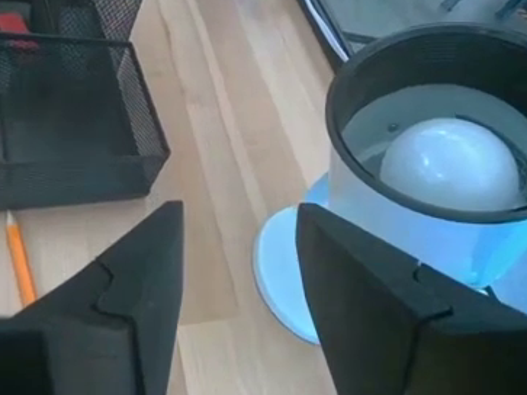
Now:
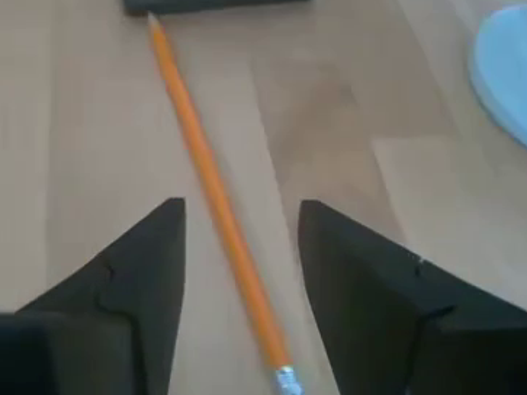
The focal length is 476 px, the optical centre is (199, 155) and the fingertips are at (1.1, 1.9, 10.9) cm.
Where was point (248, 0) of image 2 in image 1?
[93, 200]
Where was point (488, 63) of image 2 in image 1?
[265, 259]
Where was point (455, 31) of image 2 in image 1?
[249, 226]
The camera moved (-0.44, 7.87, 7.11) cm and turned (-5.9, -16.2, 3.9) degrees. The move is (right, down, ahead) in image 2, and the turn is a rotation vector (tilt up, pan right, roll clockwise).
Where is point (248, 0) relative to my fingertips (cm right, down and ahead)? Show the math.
Same point in image 1: (93, 200)
Lens distortion: small
Corrected for the turn = (93, 200) rotated by (5.9, 16.2, -3.9) degrees = (231, 153)
Shift in y = 153 - 0 = 153 px
Pixels from centre = 153 - 155 = -2 px
Depth = (focal length × move down - pixels from centre × move ahead) / shift = (476 × 7.87 - (-2) × 7.11) / 153 = (3746.12 - (-14.22)) / 153 = 3760.34 / 153 = 24.6 cm
Right of the camera = (x - centre x) × depth / focal length = (248 - 199) × 24.6 / 476 = 2.5 cm
Down from the camera = (y - centre y) × depth / focal length = (0 - 155) × 24.6 / 476 = -8.0 cm
From the fingertips = (right, down, depth) - fingertips = (2.5, -8.0, 24.6) - (1.1, 1.9, 10.9) = (1.4, -9.9, 13.7) cm
If I closed now, would that point be between the fingertips? no
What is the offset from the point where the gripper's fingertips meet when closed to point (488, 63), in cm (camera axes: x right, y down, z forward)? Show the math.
Same point in image 1: (265, 259)
Lens distortion: small
Corrected for the turn = (265, 259) rotated by (5.9, 16.2, -3.9) degrees = (415, 205)
Shift in y = 205 - 63 = 142 px
Pixels from centre = 205 - 155 = 50 px
Depth = (focal length × move down - pixels from centre × move ahead) / shift = (476 × 7.87 - 50 × 7.11) / 142 = (3746.12 - 355.5) / 142 = 3390.62 / 142 = 23.9 cm
Right of the camera ≈ 14.7 cm
Down from the camera ≈ -4.7 cm
From the fingertips = (right, down, depth) - fingertips = (14.7, -4.7, 23.9) - (1.1, 1.9, 10.9) = (13.6, -6.6, 13.0) cm
If I closed now, would that point be between the fingertips? no
